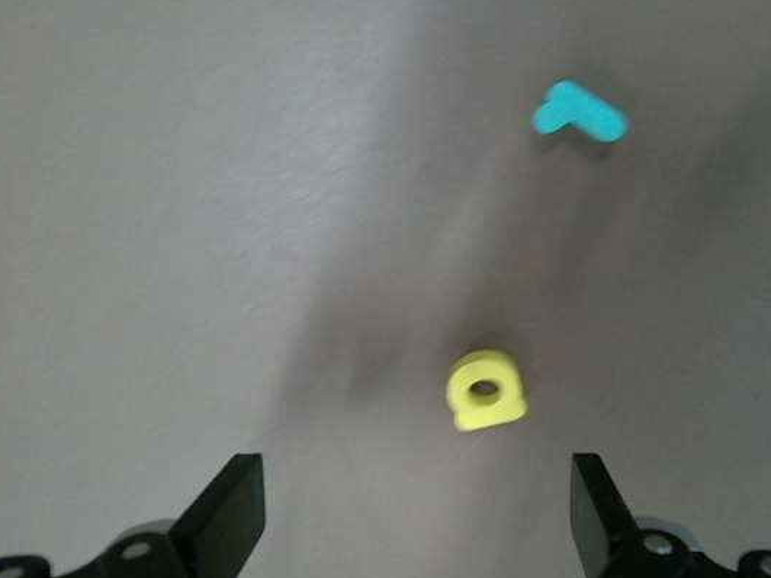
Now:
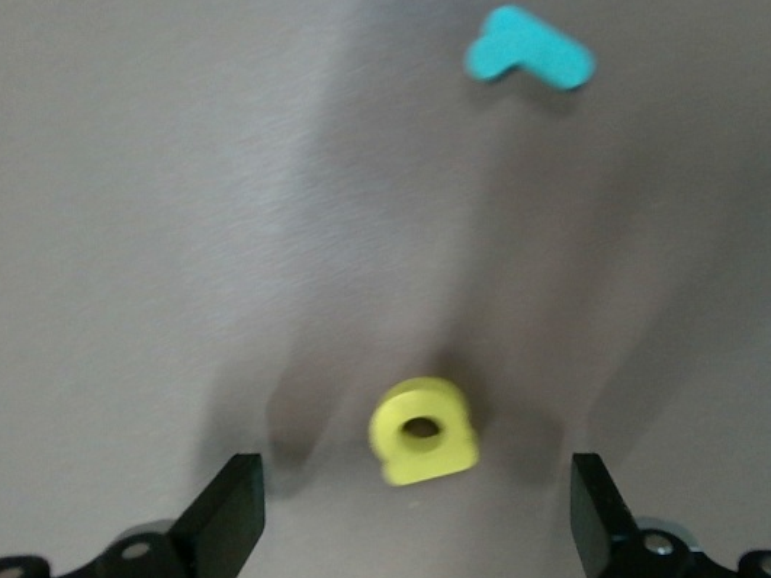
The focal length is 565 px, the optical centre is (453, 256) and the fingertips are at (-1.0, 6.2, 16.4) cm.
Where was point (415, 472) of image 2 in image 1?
[479, 421]
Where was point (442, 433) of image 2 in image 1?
[500, 392]
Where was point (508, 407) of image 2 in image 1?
[552, 375]
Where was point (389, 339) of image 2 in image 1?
[453, 312]
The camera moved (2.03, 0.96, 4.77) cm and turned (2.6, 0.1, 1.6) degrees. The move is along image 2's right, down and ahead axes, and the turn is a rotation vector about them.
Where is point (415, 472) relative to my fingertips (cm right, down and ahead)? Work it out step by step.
Match in image 1: (479, 421)
Lens distortion: small
Corrected for the turn = (479, 421) rotated by (-2.6, -0.1, -1.6) degrees = (483, 448)
Disparity in x = 483 - 415 = 68 px
Pixels from centre = 483 - 453 = 30 px
Depth = (focal length × move right - pixels from centre × move ahead) / disparity = (565 × 2.03 - 30 × 4.77) / 68 = (1146.95 - 143.1) / 68 = 1003.85 / 68 = 14.8 cm
Right of the camera = (x - centre x) × depth / focal length = (415 - 453) × 14.8 / 565 = -1.0 cm
Down from the camera = (y - centre y) × depth / focal length = (472 - 256) × 14.8 / 565 = 5.7 cm
Offset = (right, down, depth) - fingertips = (-1.0, 5.7, 14.8) - (-1.0, 6.2, 16.4) = (0.0, -0.5, -1.6) cm
Would the fingertips close on that exact spot? yes
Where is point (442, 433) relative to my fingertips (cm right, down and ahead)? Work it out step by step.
Match in image 1: (500, 392)
Lens distortion: small
Corrected for the turn = (500, 392) rotated by (-2.6, -0.1, -1.6) degrees = (504, 418)
Disparity in x = 504 - 442 = 62 px
Pixels from centre = 504 - 453 = 51 px
Depth = (focal length × move right - pixels from centre × move ahead) / disparity = (565 × 2.03 - 51 × 4.77) / 62 = (1146.95 - 243.27) / 62 = 903.68 / 62 = 14.6 cm
Right of the camera = (x - centre x) × depth / focal length = (442 - 453) × 14.6 / 565 = -0.3 cm
Down from the camera = (y - centre y) × depth / focal length = (433 - 256) × 14.6 / 565 = 4.6 cm
Offset = (right, down, depth) - fingertips = (-0.3, 4.6, 14.6) - (-1.0, 6.2, 16.4) = (0.7, -1.6, -1.8) cm
Would the fingertips close on that exact spot? maybe
